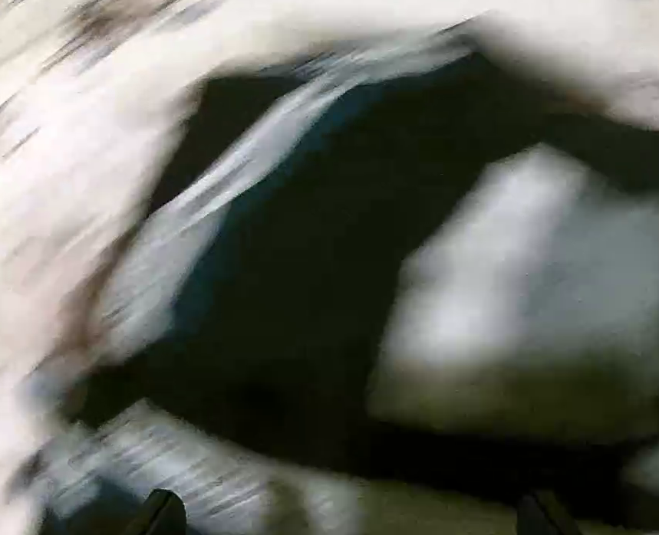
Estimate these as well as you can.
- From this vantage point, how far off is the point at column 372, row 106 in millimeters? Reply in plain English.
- Roughly 269 mm from the viewpoint.
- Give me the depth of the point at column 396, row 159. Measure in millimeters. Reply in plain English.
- 246 mm.
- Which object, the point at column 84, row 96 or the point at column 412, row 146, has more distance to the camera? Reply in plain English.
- I think the point at column 84, row 96.
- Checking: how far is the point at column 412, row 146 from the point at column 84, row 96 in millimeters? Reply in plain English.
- I get 294 mm.
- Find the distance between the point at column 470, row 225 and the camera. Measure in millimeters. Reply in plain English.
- Roughly 220 mm from the viewpoint.
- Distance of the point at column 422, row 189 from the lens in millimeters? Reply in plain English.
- Its depth is about 234 mm.
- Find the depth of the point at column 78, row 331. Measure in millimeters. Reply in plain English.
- 241 mm from the camera.
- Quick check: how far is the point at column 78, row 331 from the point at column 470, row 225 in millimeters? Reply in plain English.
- ~218 mm
